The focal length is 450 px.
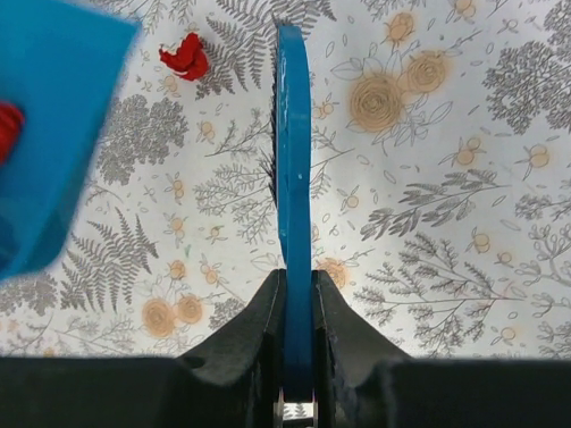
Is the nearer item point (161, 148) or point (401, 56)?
point (401, 56)

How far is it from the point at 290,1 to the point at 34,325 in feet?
1.486

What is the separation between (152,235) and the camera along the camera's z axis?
17.24 inches

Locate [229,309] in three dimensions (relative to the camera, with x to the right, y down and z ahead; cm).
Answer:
(-5.1, 8.7, 40.6)

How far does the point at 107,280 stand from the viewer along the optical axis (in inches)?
18.43

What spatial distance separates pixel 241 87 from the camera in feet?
1.264

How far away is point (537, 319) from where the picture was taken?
299 millimetres

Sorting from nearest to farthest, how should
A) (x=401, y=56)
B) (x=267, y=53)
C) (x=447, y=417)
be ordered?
(x=447, y=417) → (x=401, y=56) → (x=267, y=53)

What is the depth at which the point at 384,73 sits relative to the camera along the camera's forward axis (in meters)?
0.333

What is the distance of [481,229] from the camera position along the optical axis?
311 millimetres

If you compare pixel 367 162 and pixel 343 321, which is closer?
pixel 343 321

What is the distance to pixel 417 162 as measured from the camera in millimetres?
327

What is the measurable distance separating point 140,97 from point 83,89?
0.291 m

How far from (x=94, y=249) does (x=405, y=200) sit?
32.6 cm

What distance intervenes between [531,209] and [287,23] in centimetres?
23.4

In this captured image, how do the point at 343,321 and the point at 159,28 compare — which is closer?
the point at 343,321

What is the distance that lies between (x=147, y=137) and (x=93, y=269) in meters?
0.155

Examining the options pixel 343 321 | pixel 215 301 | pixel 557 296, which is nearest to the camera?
pixel 343 321

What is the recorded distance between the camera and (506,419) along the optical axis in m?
0.030

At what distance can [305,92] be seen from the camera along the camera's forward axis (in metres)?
0.151

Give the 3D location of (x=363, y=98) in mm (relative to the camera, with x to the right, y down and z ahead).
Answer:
(60, -89, 341)

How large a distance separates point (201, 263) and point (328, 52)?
21.6 centimetres

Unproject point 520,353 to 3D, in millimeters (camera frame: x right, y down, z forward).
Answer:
(167, 99, 305)
